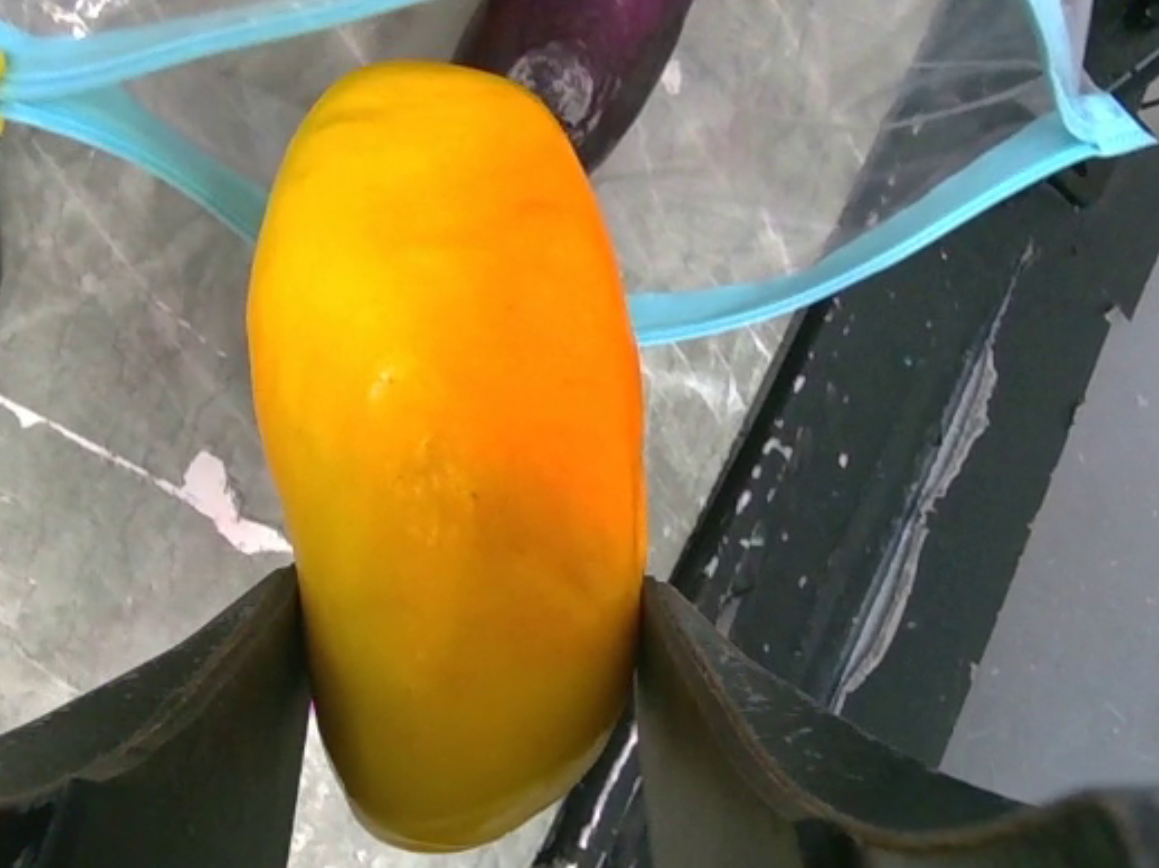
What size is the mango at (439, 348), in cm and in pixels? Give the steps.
Real span ≈ 10.7 cm
Endpoints: (384, 62), (530, 816)
Span in pixels = √((530 - 384)² + (816 - 62)²) = 768 px
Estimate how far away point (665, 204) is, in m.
0.282
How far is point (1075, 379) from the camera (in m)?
0.348
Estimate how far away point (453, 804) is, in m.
0.126
